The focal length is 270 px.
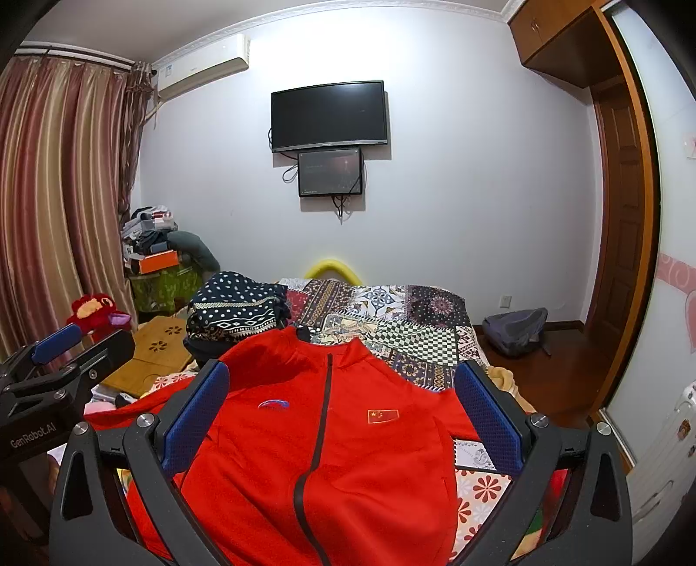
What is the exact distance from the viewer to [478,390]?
3.45 inches

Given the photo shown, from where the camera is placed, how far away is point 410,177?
4.855 ft

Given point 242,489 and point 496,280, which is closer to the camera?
point 242,489

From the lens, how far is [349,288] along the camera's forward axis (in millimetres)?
1013

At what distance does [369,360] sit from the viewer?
0.597 meters

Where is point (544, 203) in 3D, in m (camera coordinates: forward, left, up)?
(1.357, -1.400, 0.574)

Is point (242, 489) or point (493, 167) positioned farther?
point (493, 167)

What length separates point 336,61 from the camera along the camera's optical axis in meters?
1.270

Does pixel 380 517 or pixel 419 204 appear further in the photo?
pixel 419 204

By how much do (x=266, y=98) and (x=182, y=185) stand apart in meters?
0.905

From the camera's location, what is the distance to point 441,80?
47.99 inches

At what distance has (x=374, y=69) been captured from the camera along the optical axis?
126.0 centimetres

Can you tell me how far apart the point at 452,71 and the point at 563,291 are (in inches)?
69.60

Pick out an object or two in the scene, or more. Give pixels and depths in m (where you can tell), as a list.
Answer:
- grey backpack [518, 331]: 1.359 m
- wooden door [622, 218]

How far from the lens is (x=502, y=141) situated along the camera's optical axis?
128.8cm

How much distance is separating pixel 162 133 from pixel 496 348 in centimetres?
298.9

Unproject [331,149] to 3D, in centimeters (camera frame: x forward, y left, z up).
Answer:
(143.6, 4.7, 82.2)

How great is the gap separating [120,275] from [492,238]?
2536 mm
